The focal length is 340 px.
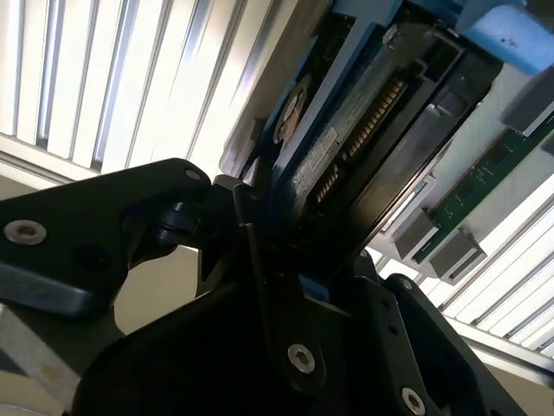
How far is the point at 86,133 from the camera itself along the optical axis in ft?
0.80

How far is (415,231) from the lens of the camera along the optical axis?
249 millimetres

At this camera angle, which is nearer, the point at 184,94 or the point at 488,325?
the point at 184,94

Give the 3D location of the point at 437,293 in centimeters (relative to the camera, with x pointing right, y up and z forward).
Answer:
(14.4, -7.8, 30.2)

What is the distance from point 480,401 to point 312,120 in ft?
0.31

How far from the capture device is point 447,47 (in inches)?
3.32

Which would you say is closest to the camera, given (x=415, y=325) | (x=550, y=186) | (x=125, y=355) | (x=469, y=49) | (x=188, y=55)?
(x=125, y=355)

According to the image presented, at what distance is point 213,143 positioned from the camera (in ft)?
0.79

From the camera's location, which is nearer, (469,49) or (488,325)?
(469,49)

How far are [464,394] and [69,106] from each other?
10.56 inches

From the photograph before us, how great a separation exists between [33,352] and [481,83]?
0.11m

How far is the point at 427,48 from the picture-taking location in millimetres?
87

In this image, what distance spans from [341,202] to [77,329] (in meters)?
0.07

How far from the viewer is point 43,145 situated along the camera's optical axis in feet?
0.83

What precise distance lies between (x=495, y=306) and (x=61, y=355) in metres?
0.35

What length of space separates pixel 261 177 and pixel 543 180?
0.21m

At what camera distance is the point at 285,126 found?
0.526ft

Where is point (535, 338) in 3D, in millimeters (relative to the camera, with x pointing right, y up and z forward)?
(250, -127, 326)

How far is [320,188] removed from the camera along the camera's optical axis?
110 millimetres

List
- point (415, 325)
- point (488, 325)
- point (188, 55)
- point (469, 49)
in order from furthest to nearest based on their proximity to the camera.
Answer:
1. point (488, 325)
2. point (188, 55)
3. point (415, 325)
4. point (469, 49)

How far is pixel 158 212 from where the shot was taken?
0.322 ft

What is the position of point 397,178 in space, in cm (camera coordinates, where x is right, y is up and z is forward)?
(3.5, 0.8, 9.7)
